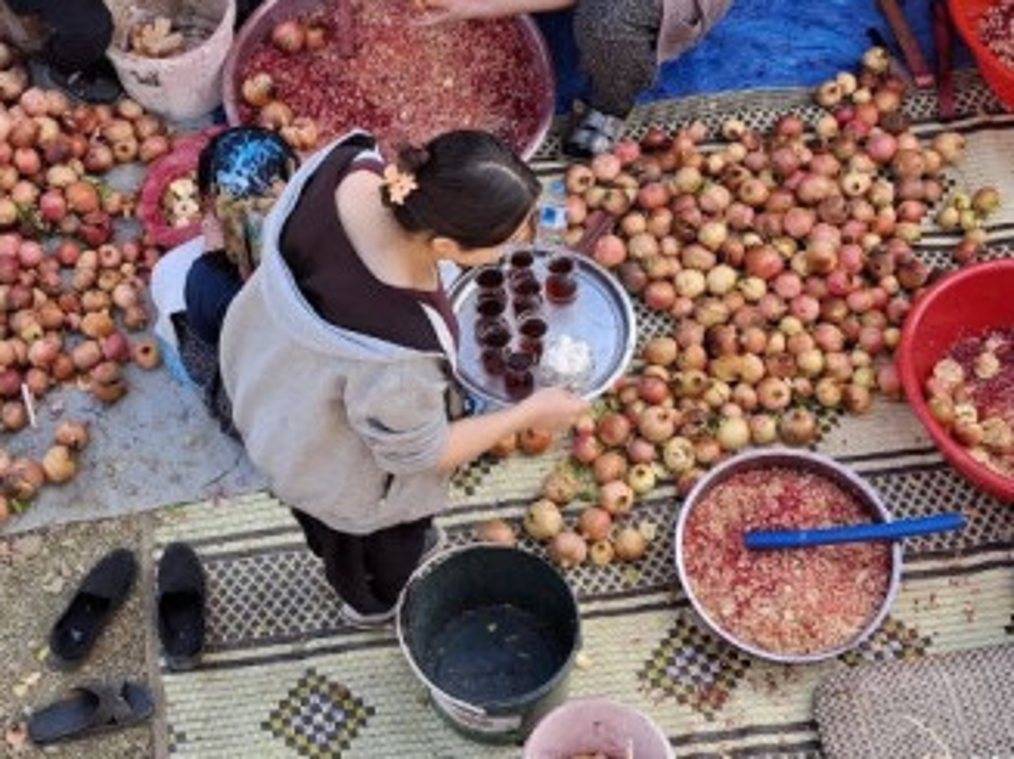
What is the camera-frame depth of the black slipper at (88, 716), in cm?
383.8
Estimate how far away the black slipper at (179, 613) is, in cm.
399.0
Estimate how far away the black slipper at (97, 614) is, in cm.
399.2
